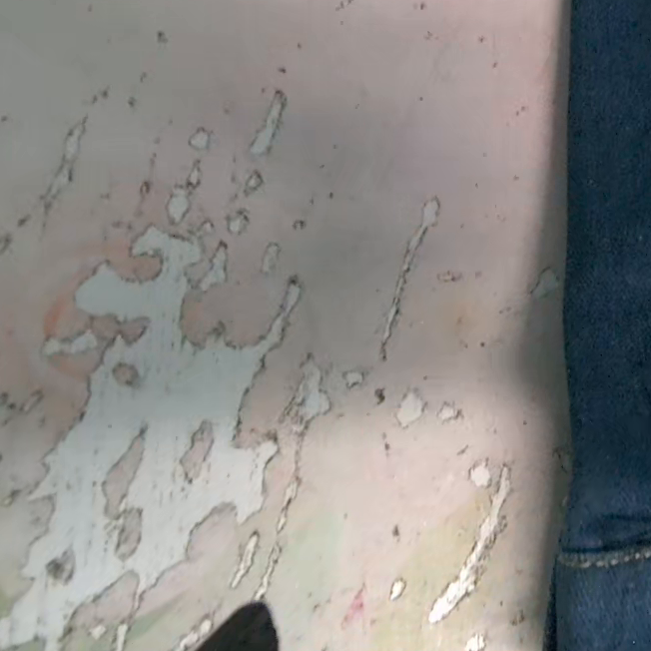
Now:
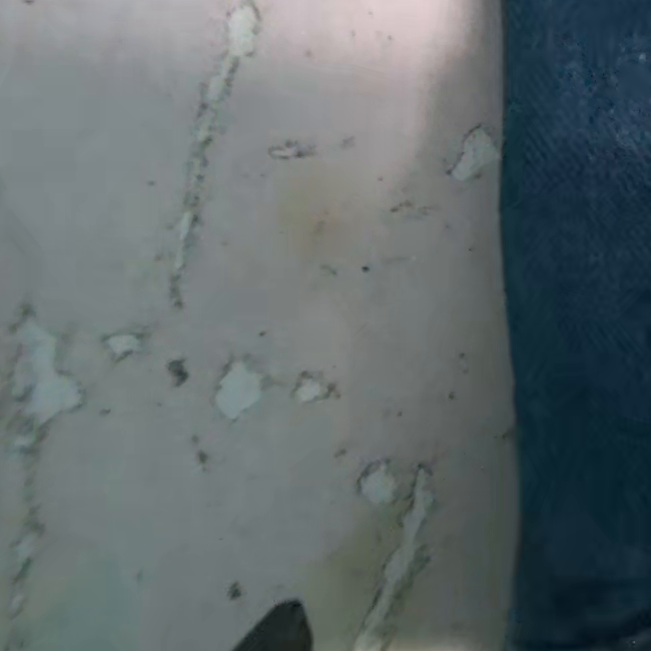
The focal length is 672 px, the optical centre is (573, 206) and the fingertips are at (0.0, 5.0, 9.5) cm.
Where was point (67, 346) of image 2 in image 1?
[326, 377]
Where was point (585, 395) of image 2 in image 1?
[606, 415]
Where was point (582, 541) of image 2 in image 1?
[603, 492]
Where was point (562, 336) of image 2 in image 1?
[595, 383]
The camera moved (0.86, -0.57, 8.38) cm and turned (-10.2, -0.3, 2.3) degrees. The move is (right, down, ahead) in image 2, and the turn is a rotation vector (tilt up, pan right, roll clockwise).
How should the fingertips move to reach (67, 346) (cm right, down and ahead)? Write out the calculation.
Match in image 1: (326, 377)
Lens distortion: small
With the camera's turn undone = (326, 377) rotated by (10.2, 0.3, -2.3) degrees = (342, 263)
Disparity in x = 342 − 67 = 275 px
Pixels from centre = 342 − 573 = -231 px
Depth = (focal length × move right − pixels from centre × move ahead) / disparity = (672 × 0.86 − (-231) × 8.38) / 275 = (577.92 − (-1935.78)) / 275 = 2513.7 / 275 = 9.1 cm
Right of the camera = (x − centre x) × depth / focal length = (67 − 573) × 9.1 / 672 = -6.9 cm
Down from the camera = (y − centre y) × depth / focal length = (346 − 206) × 9.1 / 672 = 1.9 cm
From the fingertips = (right, down, depth) − fingertips = (-6.9, 1.9, 9.1) − (0.0, 5.0, 9.5) = (-6.9, -3.1, -0.4) cm
Between the fingers? no
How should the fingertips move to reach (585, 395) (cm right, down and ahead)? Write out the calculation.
Match in image 1: (606, 415)
Lens distortion: small, but non-square pixels can throw off triangulation
Depth ≈ 9.8 cm
Right of the camera ≈ 0.2 cm
Down from the camera ≈ 2.6 cm
From the fingertips = (right, down, depth) − fingertips = (0.2, 2.6, 9.8) − (0.0, 5.0, 9.5) = (0.2, -2.4, 0.3) cm
Between the fingers? no
